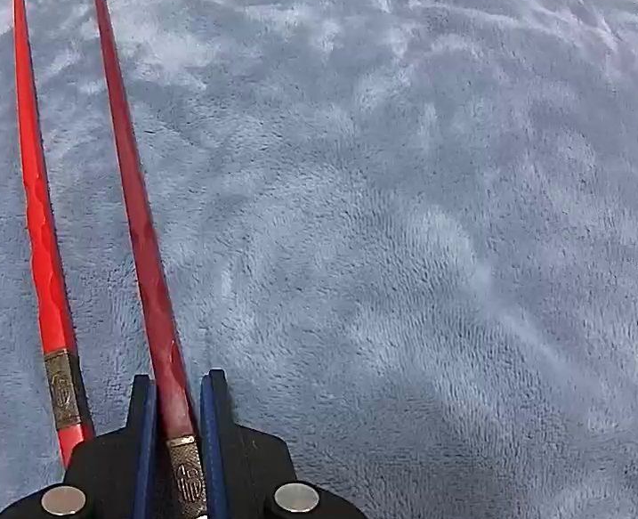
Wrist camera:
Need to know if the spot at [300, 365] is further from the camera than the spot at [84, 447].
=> Yes
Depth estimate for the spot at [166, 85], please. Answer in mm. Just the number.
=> 176
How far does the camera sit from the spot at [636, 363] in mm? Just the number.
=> 129
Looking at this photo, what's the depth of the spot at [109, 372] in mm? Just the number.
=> 125
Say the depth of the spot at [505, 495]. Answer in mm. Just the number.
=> 112
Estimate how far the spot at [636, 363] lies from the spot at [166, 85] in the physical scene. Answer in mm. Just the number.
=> 169
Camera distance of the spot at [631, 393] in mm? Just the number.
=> 124
